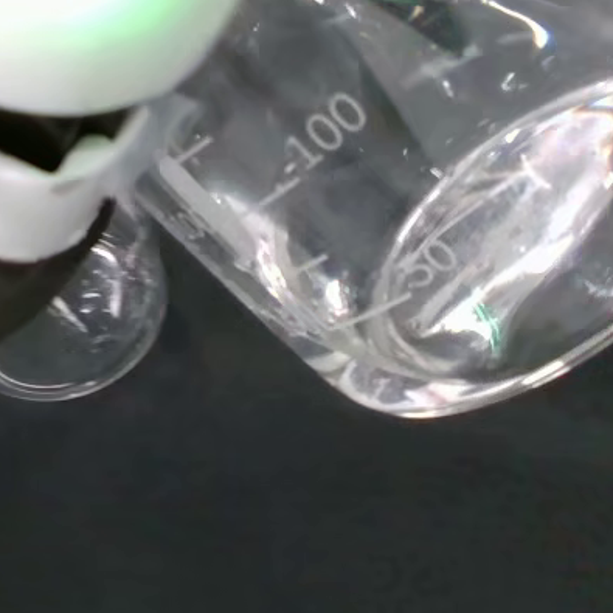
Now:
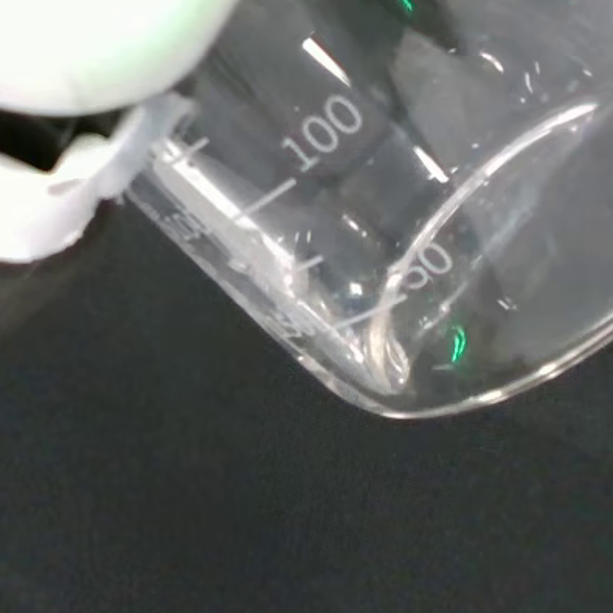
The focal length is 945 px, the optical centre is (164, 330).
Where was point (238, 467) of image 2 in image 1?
[362, 582]
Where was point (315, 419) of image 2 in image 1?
[438, 521]
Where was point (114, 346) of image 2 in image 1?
[219, 478]
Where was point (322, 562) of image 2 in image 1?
out of view
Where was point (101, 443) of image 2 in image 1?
[218, 574]
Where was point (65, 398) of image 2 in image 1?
[178, 534]
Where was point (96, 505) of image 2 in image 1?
out of view
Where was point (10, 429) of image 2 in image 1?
[128, 572]
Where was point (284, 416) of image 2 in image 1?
[404, 523]
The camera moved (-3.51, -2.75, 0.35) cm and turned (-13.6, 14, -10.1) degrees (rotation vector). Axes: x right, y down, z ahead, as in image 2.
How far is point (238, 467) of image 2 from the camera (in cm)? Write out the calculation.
Same point in image 1: (362, 582)
Lens distortion: small
With the camera's turn undone = (362, 582) rotated by (13.6, -14, 10.1) degrees = (100, 359)
Disparity in x = 100 − 238 = -138 px
Pixels from centre = 100 − 164 = -64 px
Depth = (focal length × move right − pixels from centre × move ahead) ÷ disparity = (945 × (-3.51) − (-64) × 0.35) ÷ (-138) = (-3316.95 − (-22.4)) ÷ (-138) = -3294.55 ÷ (-138) = 23.9 cm
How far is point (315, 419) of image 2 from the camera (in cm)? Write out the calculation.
Same point in image 1: (438, 521)
Lens distortion: small
With the camera's turn undone = (438, 521) rotated by (13.6, -14, 10.1) degrees = (181, 314)
Disparity in x = 181 − 315 = -134 px
Pixels from centre = 181 − 164 = 17 px
Depth = (focal length × move right − pixels from centre × move ahead) ÷ disparity = (945 × (-3.51) − 17 × 0.35) ÷ (-134) = (-3316.95 − 5.95) ÷ (-134) = -3322.9 ÷ (-134) = 24.8 cm
